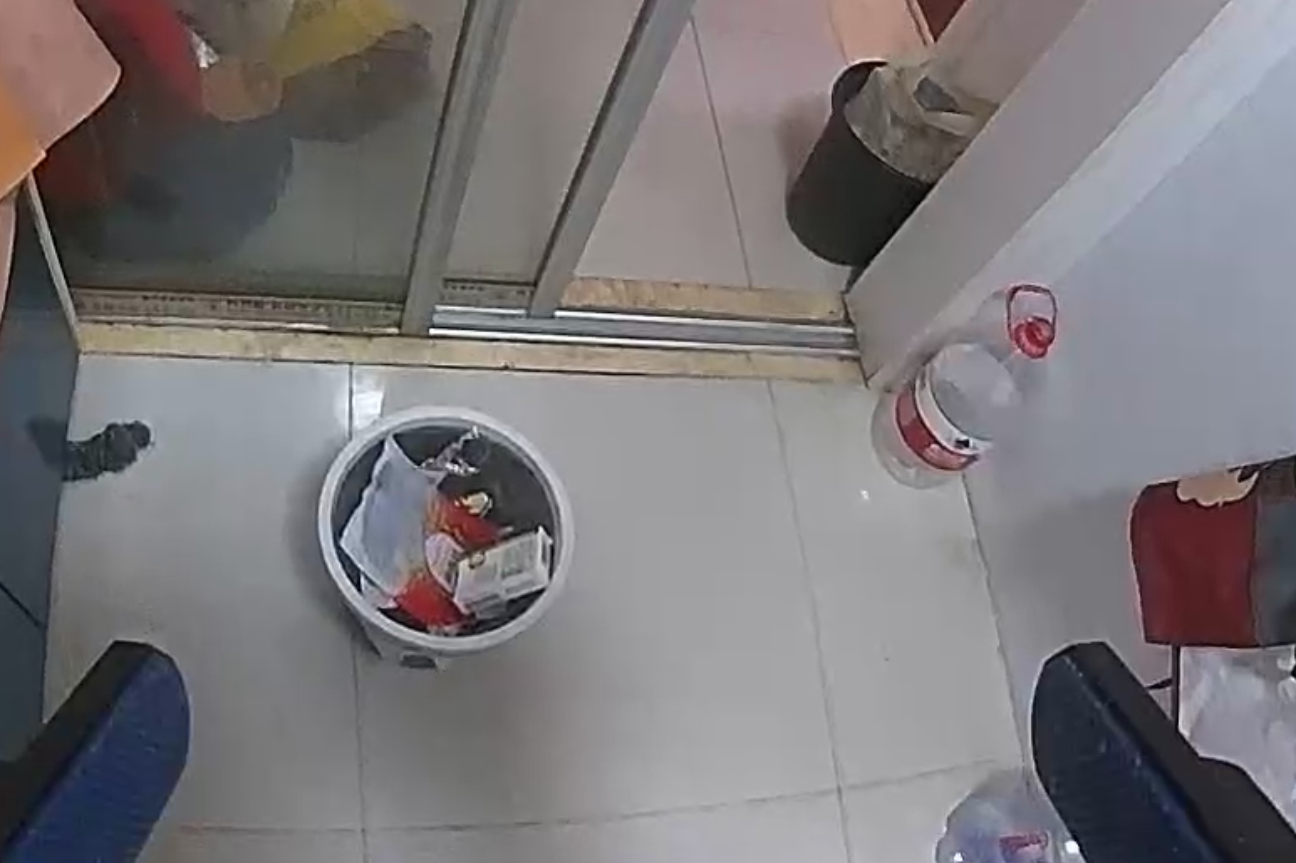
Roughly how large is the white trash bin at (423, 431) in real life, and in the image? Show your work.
Physical span ≈ 24.8 cm
Edge pixels: (384, 419), (505, 641)
Apparent span = √((505 - 384)² + (641 - 419)²) = 253 px
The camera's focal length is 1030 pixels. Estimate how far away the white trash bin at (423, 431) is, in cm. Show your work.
Depth = focal length · physical span / apparent span = 1030 · 24.8 / 253 = 101.0 cm
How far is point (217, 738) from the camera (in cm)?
102.9
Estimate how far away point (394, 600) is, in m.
0.942
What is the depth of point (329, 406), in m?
1.272
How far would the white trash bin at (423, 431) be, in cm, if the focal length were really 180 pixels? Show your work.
Depth = focal length · physical span / apparent span = 180 · 24.8 / 253 = 17.6 cm
